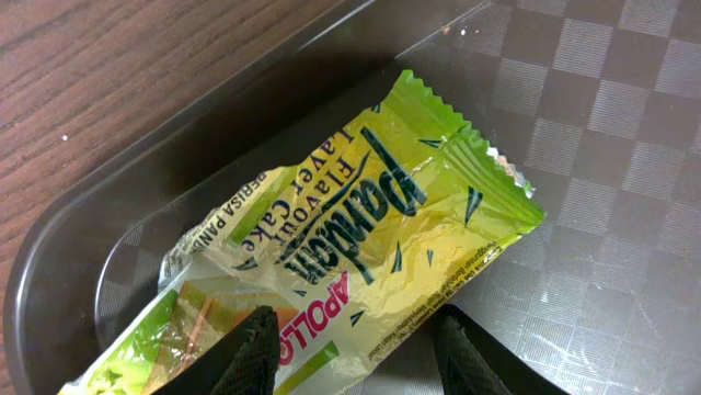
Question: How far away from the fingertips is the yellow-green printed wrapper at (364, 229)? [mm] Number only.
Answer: 30

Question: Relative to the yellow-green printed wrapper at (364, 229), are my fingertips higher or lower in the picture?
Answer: lower

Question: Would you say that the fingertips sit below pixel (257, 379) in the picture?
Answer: no

